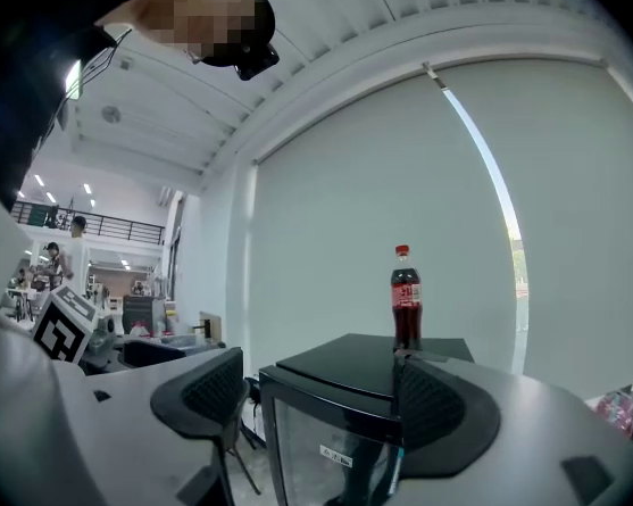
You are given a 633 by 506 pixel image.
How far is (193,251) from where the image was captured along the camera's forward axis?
2026mm

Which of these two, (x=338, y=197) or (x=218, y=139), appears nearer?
(x=338, y=197)

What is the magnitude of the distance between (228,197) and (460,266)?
69.53 inches

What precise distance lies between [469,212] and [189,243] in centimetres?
305.6

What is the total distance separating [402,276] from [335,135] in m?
1.15

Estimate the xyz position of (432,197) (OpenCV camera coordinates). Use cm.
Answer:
(51.3, -25.5, 67.1)

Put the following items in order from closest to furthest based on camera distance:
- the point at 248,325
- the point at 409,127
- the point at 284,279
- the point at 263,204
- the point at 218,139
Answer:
1. the point at 409,127
2. the point at 284,279
3. the point at 248,325
4. the point at 263,204
5. the point at 218,139

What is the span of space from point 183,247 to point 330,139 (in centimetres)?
283.8

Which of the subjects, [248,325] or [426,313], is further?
[248,325]

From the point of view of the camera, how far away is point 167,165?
1789mm

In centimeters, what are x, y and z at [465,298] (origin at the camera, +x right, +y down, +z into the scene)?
(58.1, 16.5, 53.2)

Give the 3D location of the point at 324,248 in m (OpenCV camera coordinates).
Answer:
(0.046, -0.026, 0.979)

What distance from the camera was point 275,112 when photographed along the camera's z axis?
1.24 metres

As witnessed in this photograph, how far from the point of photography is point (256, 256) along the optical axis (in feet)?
4.56

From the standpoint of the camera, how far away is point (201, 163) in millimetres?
1965

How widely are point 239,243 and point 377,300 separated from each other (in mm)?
1199

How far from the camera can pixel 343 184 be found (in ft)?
3.18

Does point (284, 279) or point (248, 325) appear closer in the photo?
point (284, 279)

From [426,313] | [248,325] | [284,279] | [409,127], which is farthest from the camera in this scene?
[248,325]

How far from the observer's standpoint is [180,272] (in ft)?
8.09

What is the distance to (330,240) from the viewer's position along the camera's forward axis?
3.164 ft

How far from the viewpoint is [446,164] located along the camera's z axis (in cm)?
64.3

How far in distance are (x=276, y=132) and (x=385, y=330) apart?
1710mm
